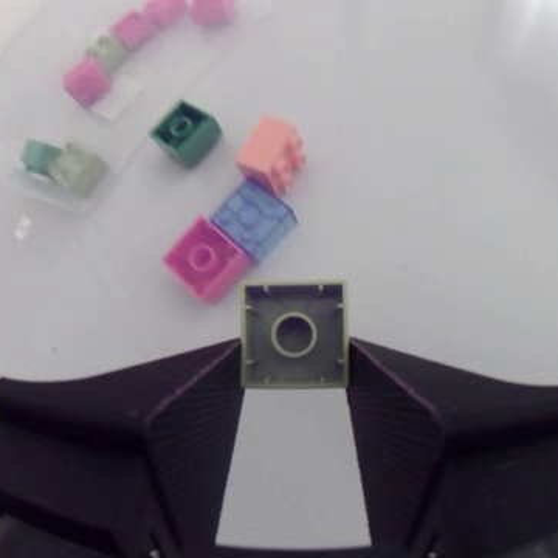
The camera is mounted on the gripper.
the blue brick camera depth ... 0.173m
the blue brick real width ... 0.035m
